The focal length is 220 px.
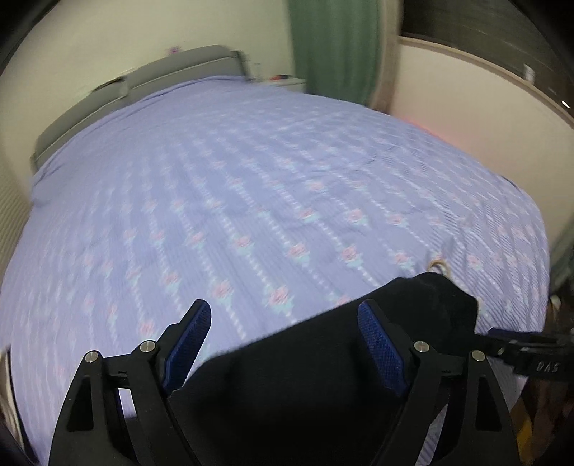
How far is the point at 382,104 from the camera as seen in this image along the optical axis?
115.9cm

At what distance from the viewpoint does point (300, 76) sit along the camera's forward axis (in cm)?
163.9

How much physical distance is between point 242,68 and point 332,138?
146.1 cm

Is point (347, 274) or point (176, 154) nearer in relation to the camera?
point (347, 274)

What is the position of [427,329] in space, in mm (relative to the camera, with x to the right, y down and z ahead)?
(122, 74, 151)

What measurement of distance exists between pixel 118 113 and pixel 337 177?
1357 millimetres

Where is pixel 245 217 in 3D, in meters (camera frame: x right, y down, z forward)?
(-0.053, -0.035, 0.294)

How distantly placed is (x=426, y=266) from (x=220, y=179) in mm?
342

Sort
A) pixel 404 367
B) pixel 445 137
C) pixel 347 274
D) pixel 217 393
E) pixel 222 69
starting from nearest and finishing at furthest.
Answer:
pixel 404 367, pixel 217 393, pixel 347 274, pixel 445 137, pixel 222 69

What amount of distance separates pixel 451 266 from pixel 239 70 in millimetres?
1779

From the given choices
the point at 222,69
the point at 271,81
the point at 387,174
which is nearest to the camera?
the point at 387,174

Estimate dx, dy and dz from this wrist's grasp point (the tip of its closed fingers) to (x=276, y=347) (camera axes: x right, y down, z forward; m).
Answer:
(-0.007, 0.050, 0.036)

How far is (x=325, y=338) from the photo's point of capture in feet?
0.540

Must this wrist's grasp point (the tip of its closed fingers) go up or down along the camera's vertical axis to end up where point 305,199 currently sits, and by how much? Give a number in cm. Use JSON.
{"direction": "up", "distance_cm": 9.8}

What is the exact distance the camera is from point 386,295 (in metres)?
0.185

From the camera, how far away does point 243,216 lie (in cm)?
29.5

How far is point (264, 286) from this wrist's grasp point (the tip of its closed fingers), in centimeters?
10.0

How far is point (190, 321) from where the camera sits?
88 mm

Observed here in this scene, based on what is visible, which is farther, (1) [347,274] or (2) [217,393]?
(1) [347,274]

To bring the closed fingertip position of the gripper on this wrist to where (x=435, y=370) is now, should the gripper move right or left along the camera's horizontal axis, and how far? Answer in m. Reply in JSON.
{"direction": "right", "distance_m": 0.052}

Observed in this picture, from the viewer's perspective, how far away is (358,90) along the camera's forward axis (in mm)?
1225

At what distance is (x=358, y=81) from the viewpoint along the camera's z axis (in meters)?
1.171

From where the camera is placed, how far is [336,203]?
0.304 metres

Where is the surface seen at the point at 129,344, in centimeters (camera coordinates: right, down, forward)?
(-17.3, 11.3, 18.2)

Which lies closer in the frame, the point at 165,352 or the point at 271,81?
the point at 165,352

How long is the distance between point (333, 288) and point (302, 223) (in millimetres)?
99

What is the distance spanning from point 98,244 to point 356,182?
45.6 centimetres
